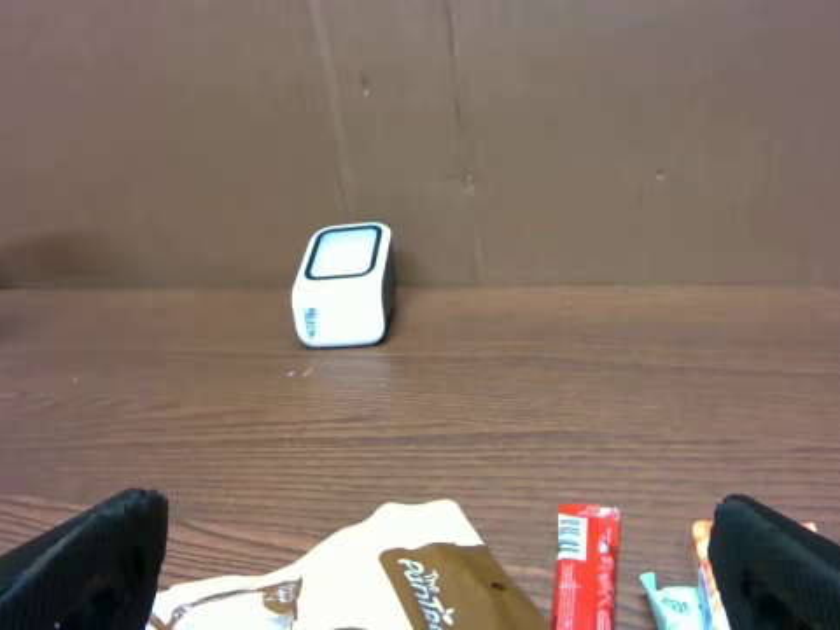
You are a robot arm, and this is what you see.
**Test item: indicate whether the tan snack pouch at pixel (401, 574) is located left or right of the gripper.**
Left

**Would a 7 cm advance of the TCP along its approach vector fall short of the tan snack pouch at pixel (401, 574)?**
Yep

